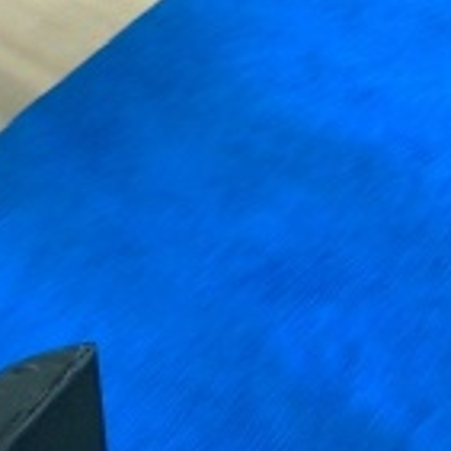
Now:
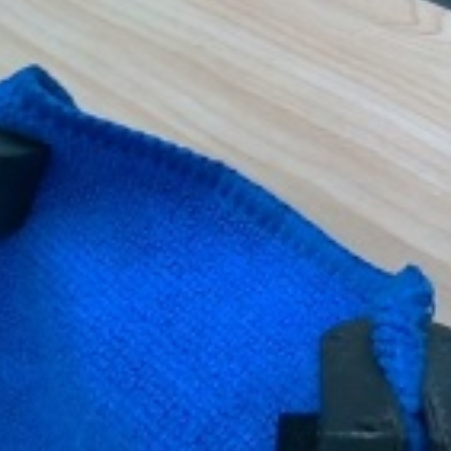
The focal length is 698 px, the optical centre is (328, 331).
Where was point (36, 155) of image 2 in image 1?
moved
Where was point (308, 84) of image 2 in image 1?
out of view
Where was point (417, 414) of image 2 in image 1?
on the gripper
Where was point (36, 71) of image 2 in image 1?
moved
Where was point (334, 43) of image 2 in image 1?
out of view
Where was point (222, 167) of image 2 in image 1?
out of view
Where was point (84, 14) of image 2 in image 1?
out of view
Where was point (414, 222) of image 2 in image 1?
out of view
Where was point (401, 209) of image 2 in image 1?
out of view
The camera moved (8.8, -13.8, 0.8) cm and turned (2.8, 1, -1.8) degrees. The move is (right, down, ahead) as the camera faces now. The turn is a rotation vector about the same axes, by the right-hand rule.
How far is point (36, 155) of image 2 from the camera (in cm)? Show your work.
Match in image 1: it moved, so can't triangulate
Depth ≈ 12.9 cm
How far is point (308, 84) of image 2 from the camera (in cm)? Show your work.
Match in image 1: out of view, so can't triangulate
Depth ≈ 30.3 cm
